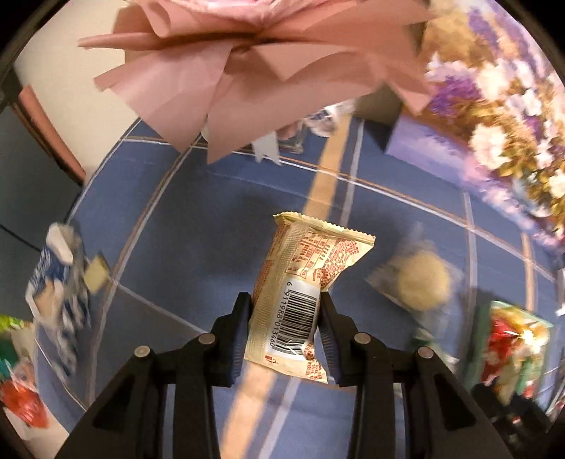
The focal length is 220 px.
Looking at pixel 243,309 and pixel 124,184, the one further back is pixel 124,184.
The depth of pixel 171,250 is 22.5 cm.
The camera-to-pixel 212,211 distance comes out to 24.3 cm.
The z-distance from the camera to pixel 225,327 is 8.4 cm.
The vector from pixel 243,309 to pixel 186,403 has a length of 5.6 cm.
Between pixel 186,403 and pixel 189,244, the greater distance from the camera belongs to pixel 189,244.
